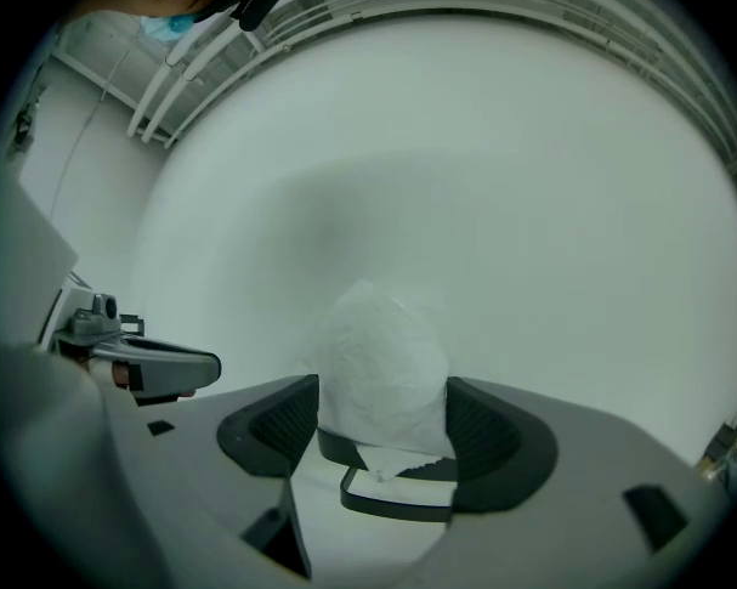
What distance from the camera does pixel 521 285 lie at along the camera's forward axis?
0.541 ft

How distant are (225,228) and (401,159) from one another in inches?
13.12

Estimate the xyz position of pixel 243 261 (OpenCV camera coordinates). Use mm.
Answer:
(-208, -53, 270)

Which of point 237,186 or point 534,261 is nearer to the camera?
point 534,261

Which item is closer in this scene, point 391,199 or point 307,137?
point 391,199

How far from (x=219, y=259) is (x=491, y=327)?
1.417 ft

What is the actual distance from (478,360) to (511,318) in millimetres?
57

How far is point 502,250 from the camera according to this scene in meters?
0.175

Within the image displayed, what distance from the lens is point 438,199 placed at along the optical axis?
201 mm

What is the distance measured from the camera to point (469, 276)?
183mm

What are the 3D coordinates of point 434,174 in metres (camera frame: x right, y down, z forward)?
(0.085, -0.158, 0.206)

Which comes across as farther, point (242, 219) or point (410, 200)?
point (242, 219)

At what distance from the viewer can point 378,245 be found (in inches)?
8.49

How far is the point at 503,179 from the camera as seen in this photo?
0.180 m

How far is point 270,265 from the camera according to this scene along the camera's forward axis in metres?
0.257

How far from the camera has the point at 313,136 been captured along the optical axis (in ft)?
0.896

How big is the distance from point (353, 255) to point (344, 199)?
3.42 inches
